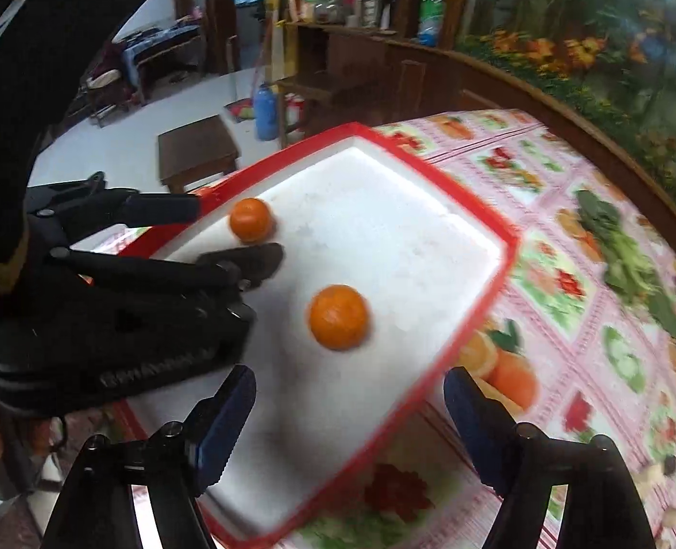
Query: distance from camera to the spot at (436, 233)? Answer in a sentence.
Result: Along the camera's viewing axis, the spot at (436, 233) is 241 mm out.
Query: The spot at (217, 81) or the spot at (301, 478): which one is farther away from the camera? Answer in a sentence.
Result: When the spot at (217, 81) and the spot at (301, 478) are compared by camera distance, the farther is the spot at (217, 81).
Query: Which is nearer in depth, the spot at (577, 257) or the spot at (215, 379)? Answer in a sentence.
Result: Depth-wise, of the spot at (577, 257) and the spot at (215, 379), the nearer is the spot at (215, 379).
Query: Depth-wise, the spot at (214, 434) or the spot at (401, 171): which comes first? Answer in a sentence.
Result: Depth-wise, of the spot at (214, 434) and the spot at (401, 171), the nearer is the spot at (214, 434).
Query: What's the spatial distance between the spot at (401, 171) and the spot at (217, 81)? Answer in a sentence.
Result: The spot at (401, 171) and the spot at (217, 81) sit about 3320 mm from each other.
